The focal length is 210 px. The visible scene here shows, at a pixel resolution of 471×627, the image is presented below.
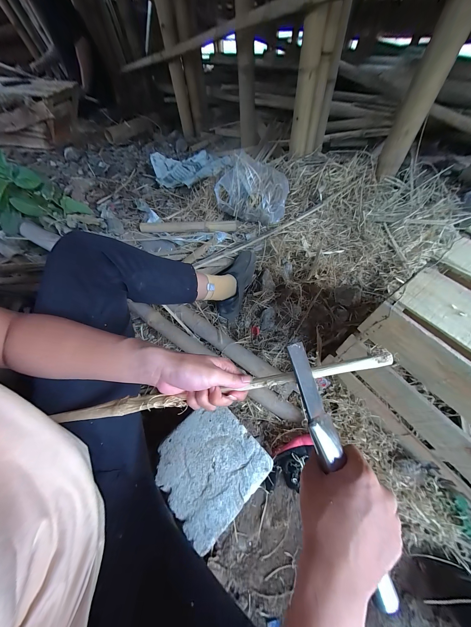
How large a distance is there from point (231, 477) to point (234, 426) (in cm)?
8.9

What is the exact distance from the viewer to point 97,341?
0.948 ft

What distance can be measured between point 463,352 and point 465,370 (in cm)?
2.6

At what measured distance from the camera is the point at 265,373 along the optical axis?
0.566m

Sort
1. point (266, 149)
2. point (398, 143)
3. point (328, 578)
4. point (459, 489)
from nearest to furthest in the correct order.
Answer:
point (328, 578) < point (459, 489) < point (398, 143) < point (266, 149)

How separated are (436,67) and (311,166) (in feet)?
1.476

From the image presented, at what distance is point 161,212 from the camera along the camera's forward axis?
41.62 inches

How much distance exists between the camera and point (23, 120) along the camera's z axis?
124.5cm

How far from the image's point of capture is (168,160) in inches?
47.39

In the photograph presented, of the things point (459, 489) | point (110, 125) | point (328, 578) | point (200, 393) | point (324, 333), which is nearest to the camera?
point (328, 578)

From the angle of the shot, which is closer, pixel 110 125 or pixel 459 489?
pixel 459 489

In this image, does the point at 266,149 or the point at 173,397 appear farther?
the point at 266,149

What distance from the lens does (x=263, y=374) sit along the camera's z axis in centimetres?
56.4

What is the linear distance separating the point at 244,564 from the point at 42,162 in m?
2.226

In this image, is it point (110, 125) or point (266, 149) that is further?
point (110, 125)

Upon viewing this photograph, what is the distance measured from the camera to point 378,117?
1.218m

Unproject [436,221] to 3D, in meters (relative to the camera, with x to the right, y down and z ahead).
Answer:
(0.789, -0.362, 0.813)

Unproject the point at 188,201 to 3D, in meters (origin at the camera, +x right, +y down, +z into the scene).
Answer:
(-0.235, -0.564, 1.041)

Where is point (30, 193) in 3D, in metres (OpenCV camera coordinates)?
(-0.844, -0.493, 0.850)

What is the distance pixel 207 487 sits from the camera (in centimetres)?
39.9

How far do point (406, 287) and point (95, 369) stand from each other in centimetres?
47.3

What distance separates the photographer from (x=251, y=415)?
54.5 cm

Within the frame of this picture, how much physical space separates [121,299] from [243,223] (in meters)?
0.727
